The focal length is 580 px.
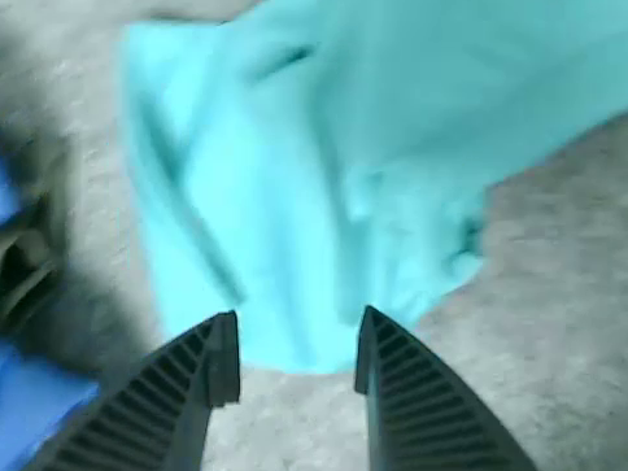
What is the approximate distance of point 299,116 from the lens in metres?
0.197

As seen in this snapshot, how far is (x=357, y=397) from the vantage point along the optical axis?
22.8cm

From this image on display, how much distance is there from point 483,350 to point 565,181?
0.067m

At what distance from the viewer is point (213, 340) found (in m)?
0.118

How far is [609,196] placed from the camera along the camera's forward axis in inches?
8.24

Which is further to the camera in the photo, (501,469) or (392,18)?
(392,18)

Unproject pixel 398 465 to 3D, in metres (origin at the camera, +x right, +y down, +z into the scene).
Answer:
(0.012, 0.033, 0.086)

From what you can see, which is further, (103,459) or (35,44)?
(35,44)

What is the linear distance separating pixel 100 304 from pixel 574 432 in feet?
0.612

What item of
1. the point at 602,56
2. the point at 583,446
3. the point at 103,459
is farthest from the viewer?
the point at 583,446

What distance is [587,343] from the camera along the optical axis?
21.8cm

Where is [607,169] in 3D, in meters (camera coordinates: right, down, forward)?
(0.100, -0.023, 0.208)

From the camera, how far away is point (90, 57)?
8.43 inches

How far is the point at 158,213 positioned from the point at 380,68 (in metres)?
0.092

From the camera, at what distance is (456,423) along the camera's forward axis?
0.312 ft

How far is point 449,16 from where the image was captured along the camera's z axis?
0.202m

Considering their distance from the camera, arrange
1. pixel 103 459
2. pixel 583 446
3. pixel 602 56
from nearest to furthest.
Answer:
pixel 103 459
pixel 602 56
pixel 583 446

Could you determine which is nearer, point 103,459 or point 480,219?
point 103,459

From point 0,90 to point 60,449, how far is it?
0.181 m

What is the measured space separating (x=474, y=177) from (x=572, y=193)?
1.37 inches

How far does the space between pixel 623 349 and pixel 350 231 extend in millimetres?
106

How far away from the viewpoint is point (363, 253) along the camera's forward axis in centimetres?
20.8

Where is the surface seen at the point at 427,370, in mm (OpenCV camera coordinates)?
(21, 25, 109)
